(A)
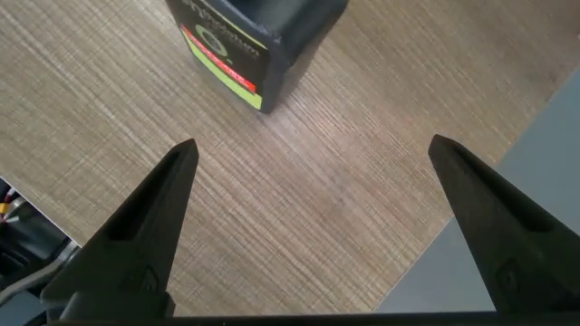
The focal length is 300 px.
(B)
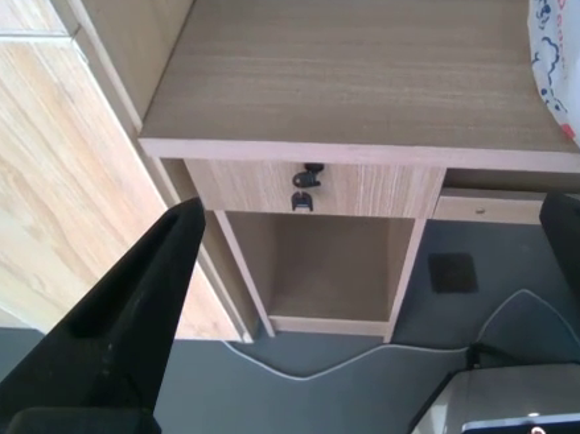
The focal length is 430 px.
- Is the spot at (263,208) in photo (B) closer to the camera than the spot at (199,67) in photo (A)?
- no
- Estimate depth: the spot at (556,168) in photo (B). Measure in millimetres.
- 399 millimetres
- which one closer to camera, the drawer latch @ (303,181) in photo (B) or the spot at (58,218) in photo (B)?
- the drawer latch @ (303,181) in photo (B)
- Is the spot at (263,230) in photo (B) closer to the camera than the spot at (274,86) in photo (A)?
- no
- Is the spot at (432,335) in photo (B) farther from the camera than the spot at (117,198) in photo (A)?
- yes
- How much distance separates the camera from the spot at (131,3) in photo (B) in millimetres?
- 426 millimetres
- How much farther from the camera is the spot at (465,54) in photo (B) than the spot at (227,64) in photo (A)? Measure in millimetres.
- 328 millimetres
